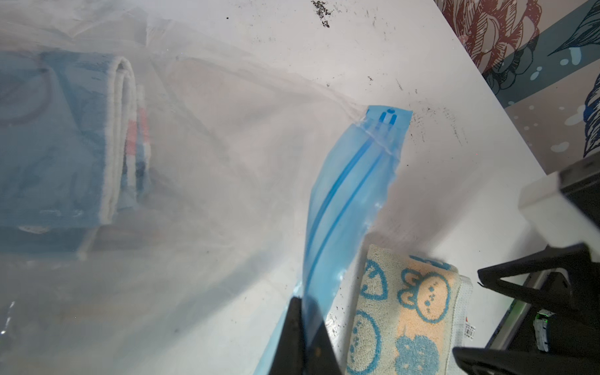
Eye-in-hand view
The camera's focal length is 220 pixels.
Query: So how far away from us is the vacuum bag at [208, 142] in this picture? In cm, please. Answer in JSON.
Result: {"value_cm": 23.5}
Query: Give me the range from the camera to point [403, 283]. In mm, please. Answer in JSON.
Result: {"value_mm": 238}
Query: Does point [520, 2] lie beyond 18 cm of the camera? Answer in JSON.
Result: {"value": true}
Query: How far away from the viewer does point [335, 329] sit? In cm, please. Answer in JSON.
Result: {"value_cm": 23.3}
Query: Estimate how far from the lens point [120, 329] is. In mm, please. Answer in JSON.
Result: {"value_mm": 180}
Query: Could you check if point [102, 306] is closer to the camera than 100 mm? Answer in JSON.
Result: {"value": false}
